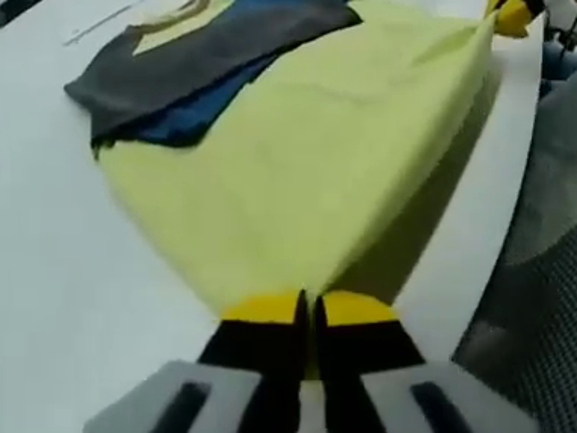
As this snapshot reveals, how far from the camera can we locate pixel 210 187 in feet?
0.649

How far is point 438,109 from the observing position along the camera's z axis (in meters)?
0.173

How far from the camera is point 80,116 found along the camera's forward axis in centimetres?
25.2

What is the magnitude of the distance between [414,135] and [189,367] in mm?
158

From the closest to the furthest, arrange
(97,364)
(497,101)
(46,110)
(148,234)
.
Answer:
1. (97,364)
2. (148,234)
3. (497,101)
4. (46,110)

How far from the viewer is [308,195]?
6.75 inches

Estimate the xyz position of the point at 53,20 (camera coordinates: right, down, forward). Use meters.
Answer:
(-0.512, -0.377, 0.441)

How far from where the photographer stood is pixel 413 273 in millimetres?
163

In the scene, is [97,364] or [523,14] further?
[523,14]

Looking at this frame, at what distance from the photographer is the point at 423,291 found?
15.7cm

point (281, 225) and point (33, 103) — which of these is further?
point (33, 103)

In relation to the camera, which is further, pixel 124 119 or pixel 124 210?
pixel 124 119

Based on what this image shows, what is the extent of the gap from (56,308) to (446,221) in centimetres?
25.1

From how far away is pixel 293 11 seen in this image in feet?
0.990

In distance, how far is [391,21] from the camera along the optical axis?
28.1cm

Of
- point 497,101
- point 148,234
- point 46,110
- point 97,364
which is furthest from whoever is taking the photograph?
point 46,110

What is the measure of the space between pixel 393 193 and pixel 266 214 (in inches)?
2.78

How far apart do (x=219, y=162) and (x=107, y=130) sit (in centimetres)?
10.7

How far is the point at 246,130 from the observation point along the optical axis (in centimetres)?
21.8

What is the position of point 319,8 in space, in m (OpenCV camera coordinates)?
(0.033, -0.232, 0.303)

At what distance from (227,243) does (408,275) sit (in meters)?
0.100

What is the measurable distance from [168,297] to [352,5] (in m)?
0.350

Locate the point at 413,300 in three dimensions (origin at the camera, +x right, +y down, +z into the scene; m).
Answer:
(0.064, 0.046, 0.155)
